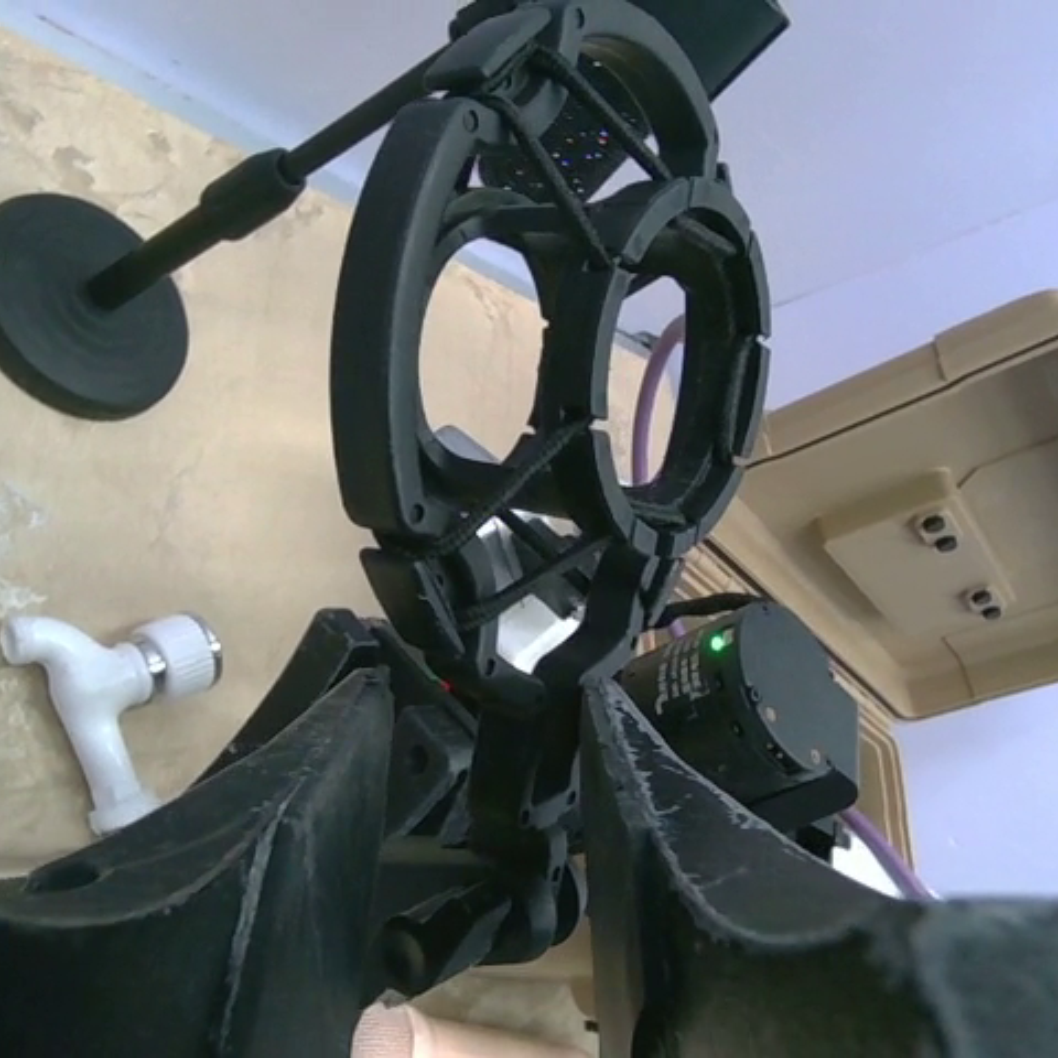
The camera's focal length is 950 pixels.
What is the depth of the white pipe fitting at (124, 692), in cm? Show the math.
Actual size ≈ 7.2 cm
Edge pixels: (61, 725), (219, 645)
Size in pixels = sqrt((219 - 61)^2 + (725 - 645)^2) = 177 px
Distance from the camera = focal length * actual size / size in pixels = 950 * 7.2 / 177 = 38.6 cm
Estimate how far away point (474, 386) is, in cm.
73.4
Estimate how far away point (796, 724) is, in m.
0.29
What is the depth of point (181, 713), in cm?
44.7
